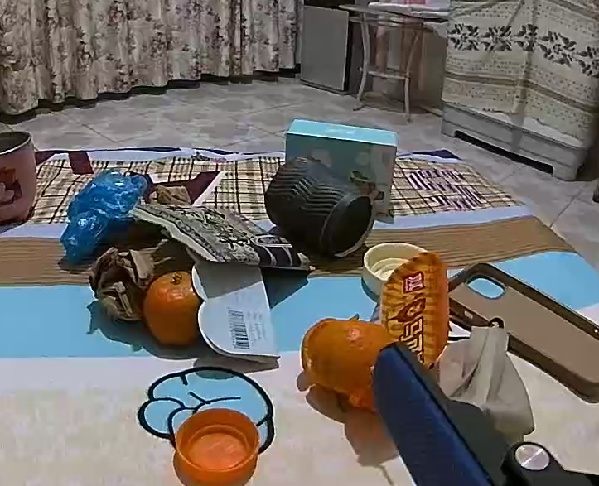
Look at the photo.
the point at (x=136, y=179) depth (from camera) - 42.9 cm
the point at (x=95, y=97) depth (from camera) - 254.5 cm
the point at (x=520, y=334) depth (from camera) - 35.4 cm
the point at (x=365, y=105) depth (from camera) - 281.3 cm
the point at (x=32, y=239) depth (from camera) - 39.2 cm
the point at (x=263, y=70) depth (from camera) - 311.5 cm
